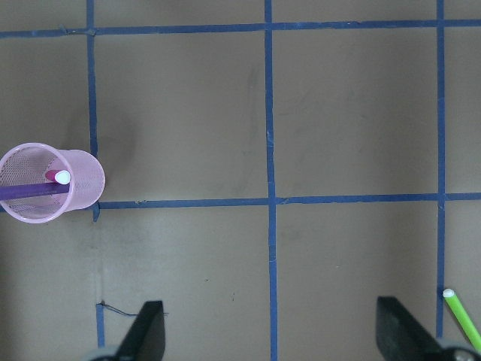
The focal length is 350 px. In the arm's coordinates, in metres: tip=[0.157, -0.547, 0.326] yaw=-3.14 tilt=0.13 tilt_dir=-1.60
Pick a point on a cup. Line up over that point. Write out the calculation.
Cup: pixel (83, 184)
Going straight down, the gripper lands at: (250, 225)
Gap right in the picture ≈ -0.198 m
Gap up in the picture ≈ 0.060 m
Picture right, in the arm's axes = (cos(yaw), sin(yaw)) = (cos(-3.14), sin(-3.14)) = (-1.000, -0.002)
Picture up, in the arm's axes = (-sin(yaw), cos(yaw)) = (0.002, -1.000)
Move = gap right × picture right + gap up × picture up = -0.198 × (-1.000, -0.002) + 0.060 × (0.002, -1.000) = (0.198, -0.060) m
New position = tip + move = (0.157, -0.547) + (0.198, -0.060) = (0.355, -0.607) m
Length of the move = √(0.198² + (-0.060)²) = 0.207 m
Lined up already (within 0.02 m)? 0.207 ≥ 0.02, so no
